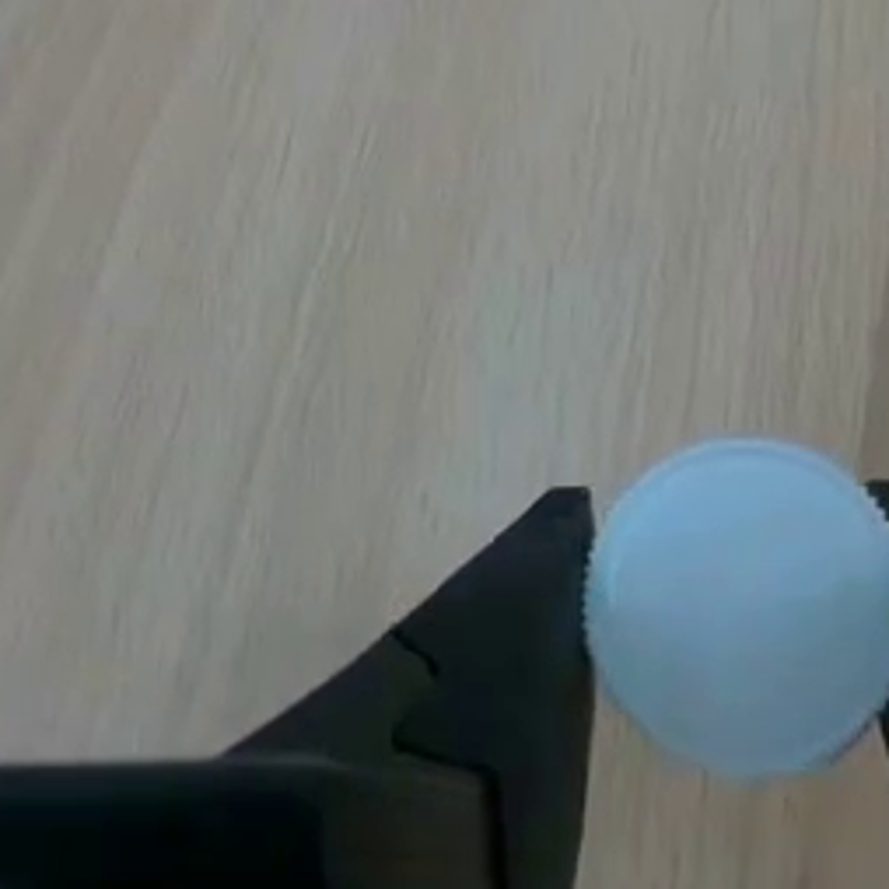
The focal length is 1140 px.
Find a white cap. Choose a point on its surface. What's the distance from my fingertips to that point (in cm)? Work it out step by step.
Where the fingertips would meet: pixel (721, 542), depth ≈ 11.0 cm
White cap: pixel (750, 572), depth ≈ 9.3 cm
Forward = object depth − fingertip depth = 9.3 − 11.0 = -1.7 cm
Right of the fingertips ≈ 0.1 cm
Down from the fingertips ≈ 0.0 cm
Straight-line distance = √(forward² + right² + down²) = √((-1.7)² + 0.1² + 0.0²) = 1.7 cm
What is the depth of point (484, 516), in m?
0.154
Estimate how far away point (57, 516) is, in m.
0.159
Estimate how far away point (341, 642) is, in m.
0.152
